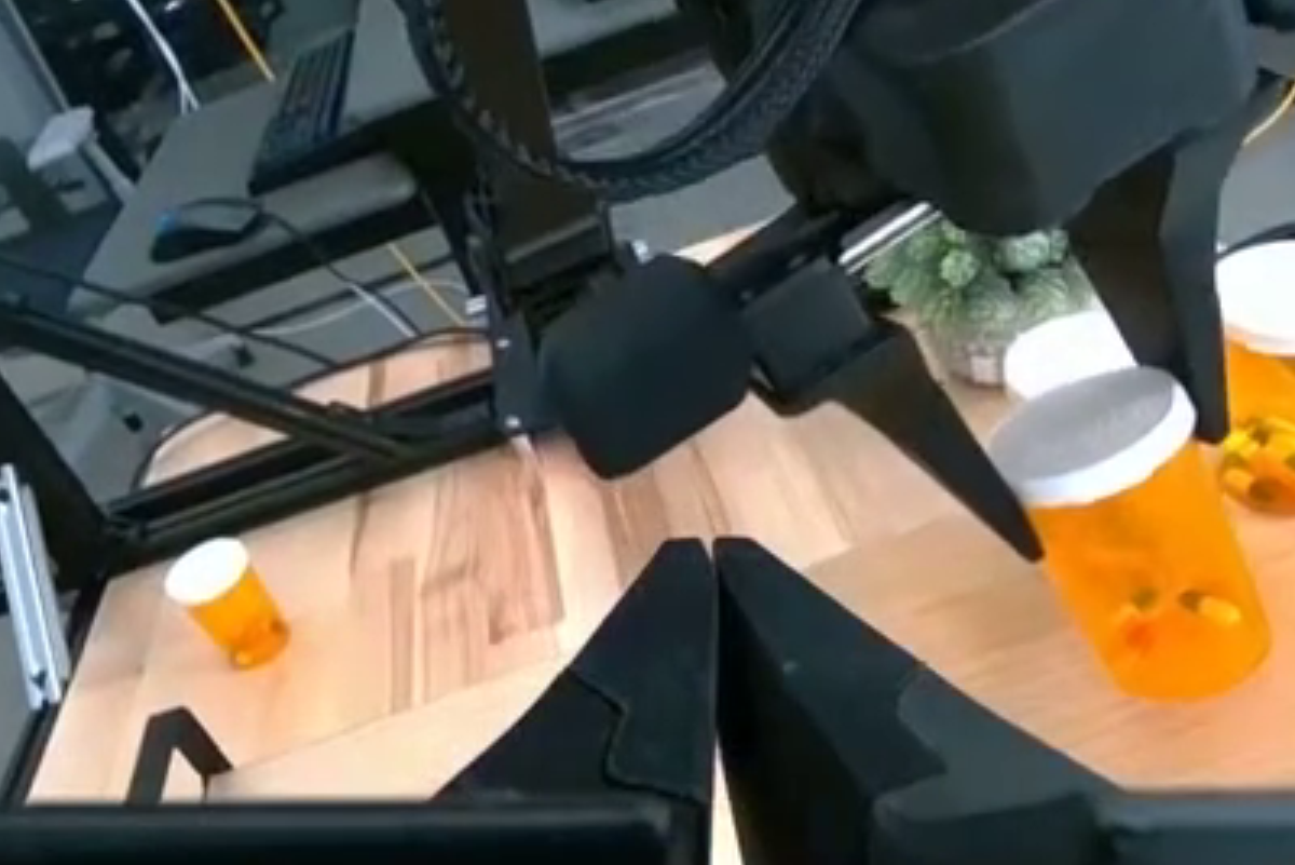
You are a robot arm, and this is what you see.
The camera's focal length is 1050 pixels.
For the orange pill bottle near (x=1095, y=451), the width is 1.6 inches.
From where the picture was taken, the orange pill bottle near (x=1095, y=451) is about 8.7 inches away.
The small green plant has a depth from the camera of 21.5 inches.
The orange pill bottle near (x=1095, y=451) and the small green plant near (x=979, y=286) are 13.5 inches apart.
